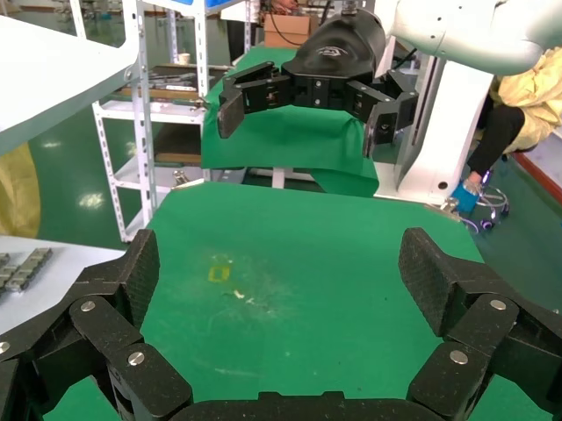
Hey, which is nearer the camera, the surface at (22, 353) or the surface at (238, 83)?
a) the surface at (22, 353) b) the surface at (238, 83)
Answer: a
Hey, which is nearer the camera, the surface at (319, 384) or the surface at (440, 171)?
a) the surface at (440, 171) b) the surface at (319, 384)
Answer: b
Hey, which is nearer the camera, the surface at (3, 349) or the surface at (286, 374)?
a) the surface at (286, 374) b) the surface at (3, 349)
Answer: b
